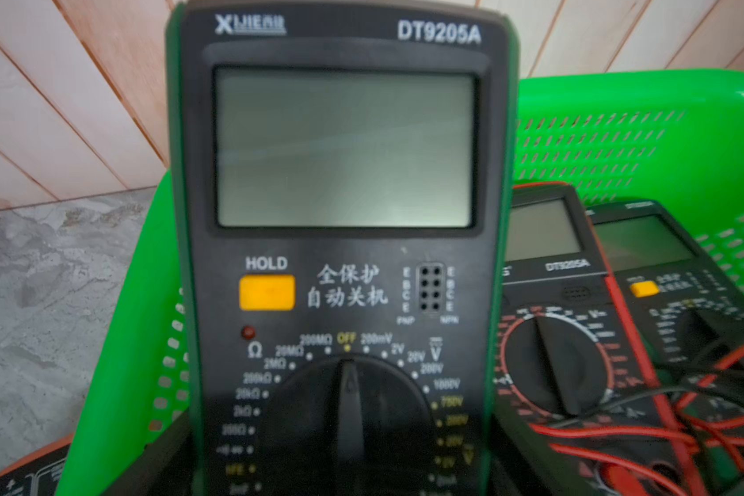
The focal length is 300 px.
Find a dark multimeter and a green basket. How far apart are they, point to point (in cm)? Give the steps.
Dark multimeter: at (342, 241), depth: about 6.8 cm
Green basket: at (617, 90), depth: about 17.3 cm
Gap across the image: about 17.9 cm
Depth gap = 17.3 - 6.8 = 10.5 cm
Total distance = sqrt(gap across the image^2 + depth gap^2) = sqrt(17.9^2 + 10.5^2) = 20.8 cm
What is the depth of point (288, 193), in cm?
6.7
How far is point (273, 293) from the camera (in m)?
0.07
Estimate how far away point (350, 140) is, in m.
0.07
